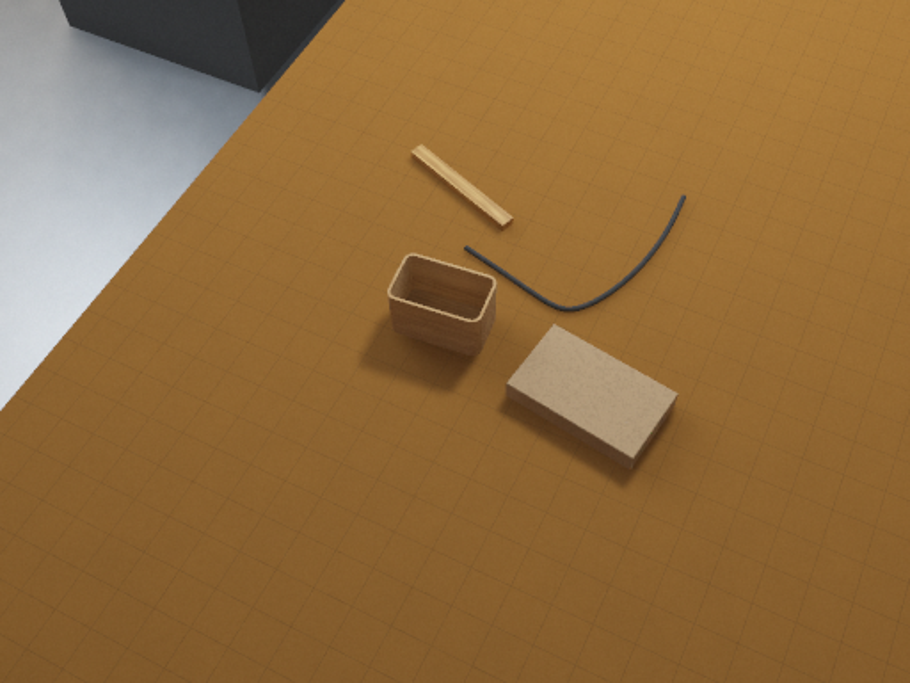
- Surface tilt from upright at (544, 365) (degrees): 90°
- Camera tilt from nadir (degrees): 33°
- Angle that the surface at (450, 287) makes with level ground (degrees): 90°
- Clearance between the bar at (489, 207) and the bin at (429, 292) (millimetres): 105 mm
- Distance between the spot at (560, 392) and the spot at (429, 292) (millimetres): 190 mm
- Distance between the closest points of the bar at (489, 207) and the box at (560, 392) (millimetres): 149 mm
